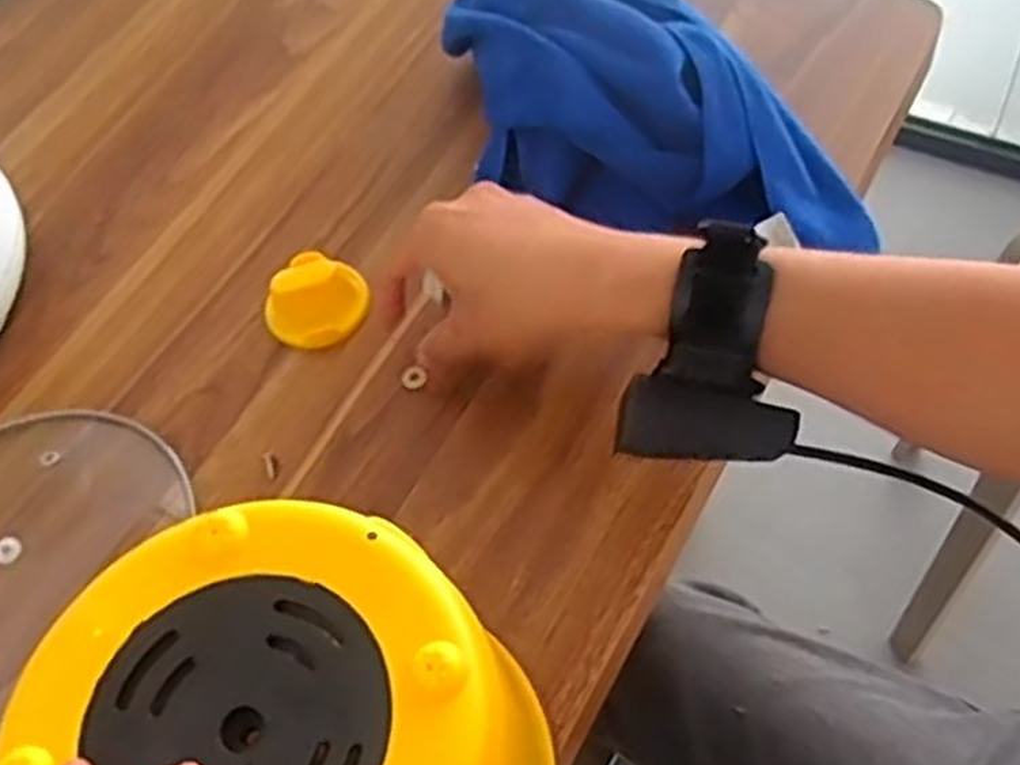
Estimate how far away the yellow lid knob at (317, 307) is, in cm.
52.8
